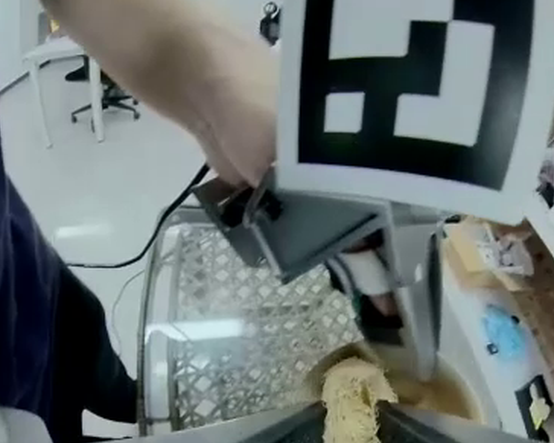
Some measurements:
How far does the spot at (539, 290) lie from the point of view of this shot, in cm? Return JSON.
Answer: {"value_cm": 62.9}
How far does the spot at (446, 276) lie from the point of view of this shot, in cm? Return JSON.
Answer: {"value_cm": 69.6}
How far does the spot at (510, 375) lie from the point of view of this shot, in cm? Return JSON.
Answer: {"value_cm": 40.4}
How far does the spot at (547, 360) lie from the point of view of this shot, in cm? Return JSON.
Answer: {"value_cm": 47.5}
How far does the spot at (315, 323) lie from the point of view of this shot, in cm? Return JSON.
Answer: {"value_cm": 43.0}
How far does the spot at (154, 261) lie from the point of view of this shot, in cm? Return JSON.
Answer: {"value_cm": 44.2}
